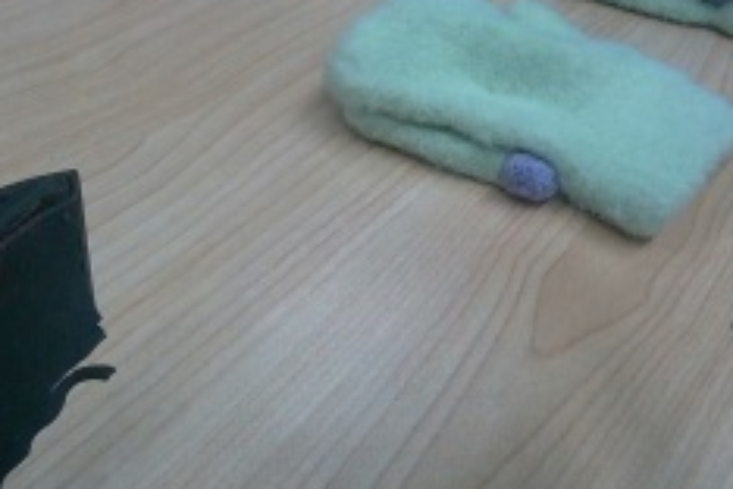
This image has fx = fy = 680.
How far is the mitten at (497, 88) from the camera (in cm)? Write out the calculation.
Real span ≈ 10.7 cm
Edge pixels: (350, 30), (709, 172)
Span in the image = √((709 - 350)² + (172 - 30)²) = 386 px
Distance = focal length × real span / span in the image = 680 × 10.7 / 386 = 18.8 cm
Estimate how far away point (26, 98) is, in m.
0.228
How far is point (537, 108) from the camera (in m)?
0.191
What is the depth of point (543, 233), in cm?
18.0
